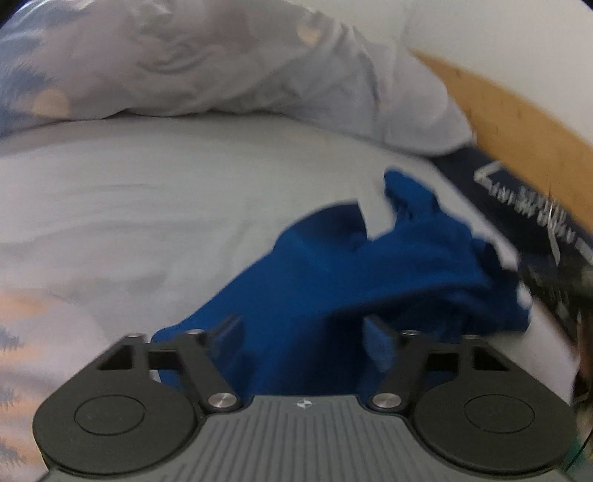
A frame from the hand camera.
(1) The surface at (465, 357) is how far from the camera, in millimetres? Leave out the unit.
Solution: 76
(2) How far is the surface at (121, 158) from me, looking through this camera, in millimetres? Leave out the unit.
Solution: 284
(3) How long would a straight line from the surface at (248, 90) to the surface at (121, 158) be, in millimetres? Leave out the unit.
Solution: 306
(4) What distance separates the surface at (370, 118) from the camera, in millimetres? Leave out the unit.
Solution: 657
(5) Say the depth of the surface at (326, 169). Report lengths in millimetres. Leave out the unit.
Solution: 441
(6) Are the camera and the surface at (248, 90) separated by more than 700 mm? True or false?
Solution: false
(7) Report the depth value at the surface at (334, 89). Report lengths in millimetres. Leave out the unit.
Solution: 594
